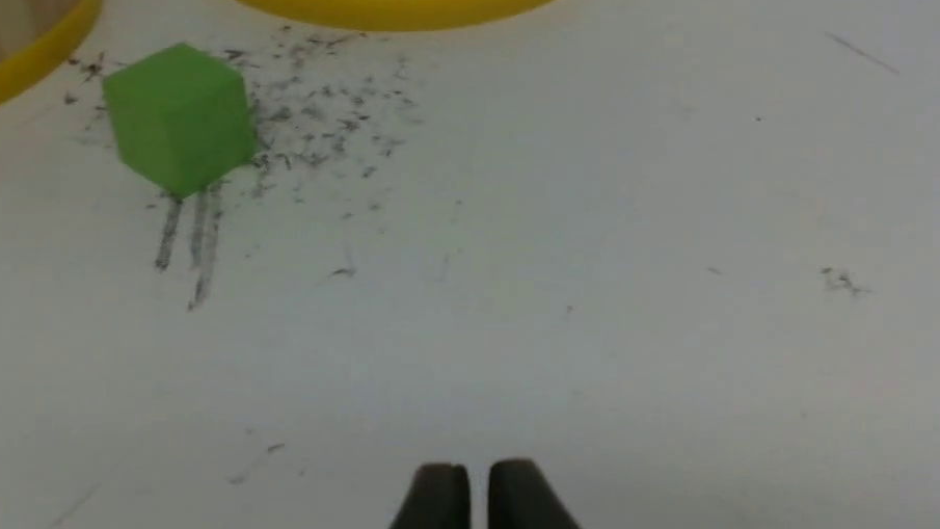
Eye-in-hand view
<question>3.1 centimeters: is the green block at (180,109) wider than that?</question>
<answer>Yes</answer>
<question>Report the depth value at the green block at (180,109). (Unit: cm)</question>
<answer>31.1</answer>
